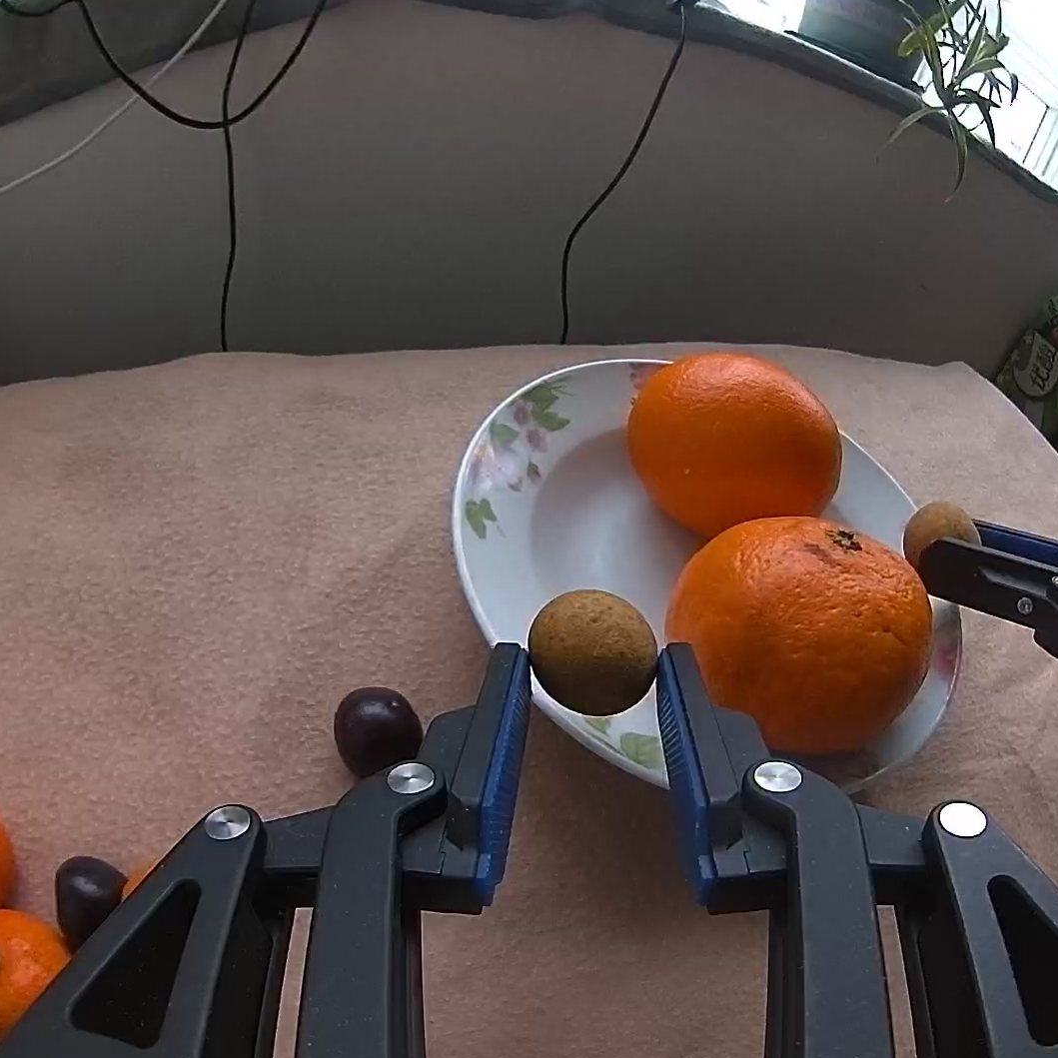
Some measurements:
<question>Sorting the small brown fruit at (593, 651) and the dark plum by pixel x in ascending order, which comes first, the small brown fruit at (593, 651) or the dark plum?</question>
<answer>the dark plum</answer>
<question>To place a cup beside the dark plum on the side away from the small brown fruit at (593, 651), should it go left or right of the dark plum in the image?</question>
<answer>left</answer>
